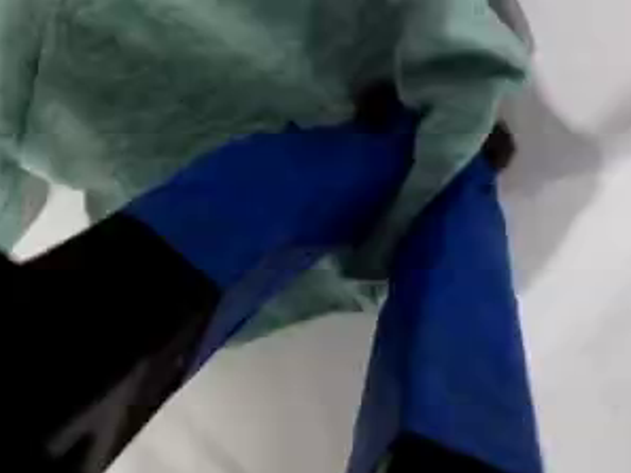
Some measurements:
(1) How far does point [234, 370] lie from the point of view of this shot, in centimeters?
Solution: 21.3
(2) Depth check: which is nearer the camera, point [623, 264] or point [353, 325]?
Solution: point [623, 264]
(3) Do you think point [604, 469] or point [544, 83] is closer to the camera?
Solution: point [544, 83]
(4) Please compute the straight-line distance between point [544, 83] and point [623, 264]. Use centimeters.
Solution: 3.5
